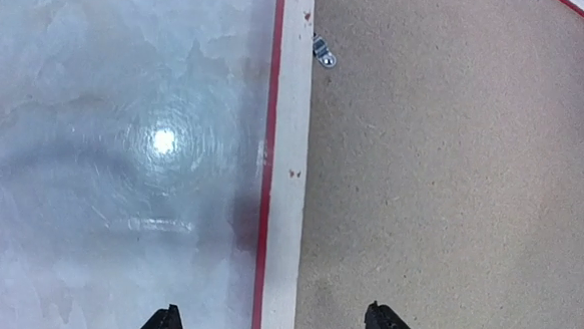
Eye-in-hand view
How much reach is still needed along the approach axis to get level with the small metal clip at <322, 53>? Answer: 4.5 inches
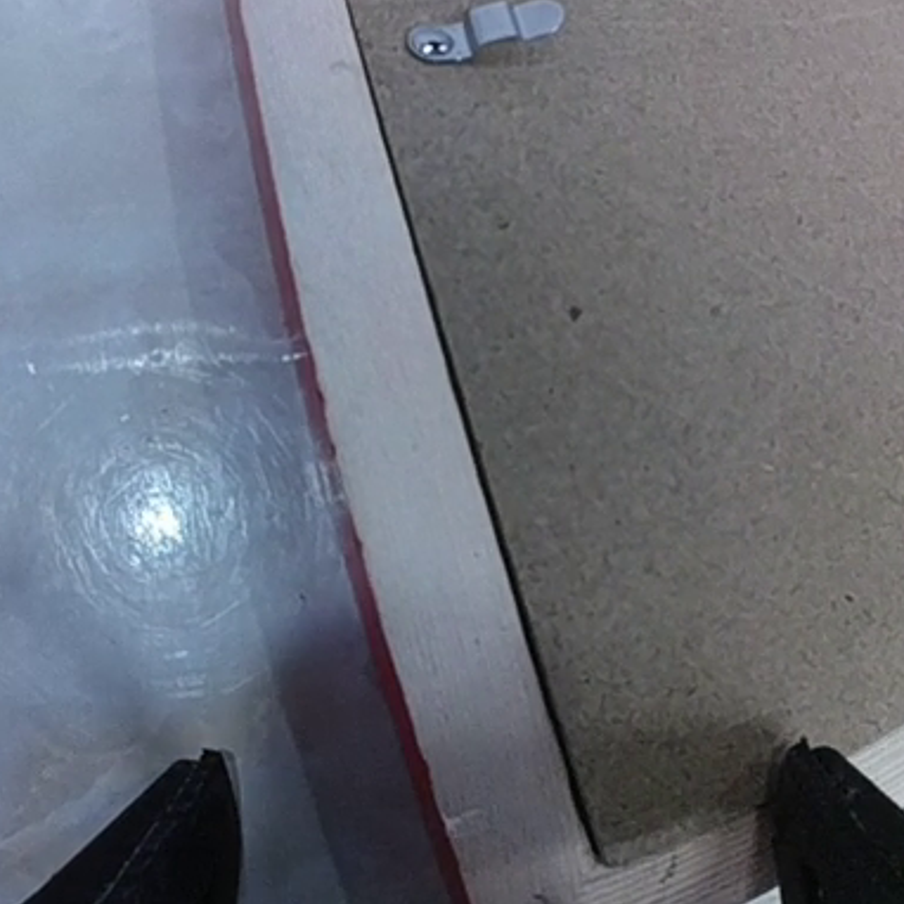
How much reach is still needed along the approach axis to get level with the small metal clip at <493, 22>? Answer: 3.3 inches
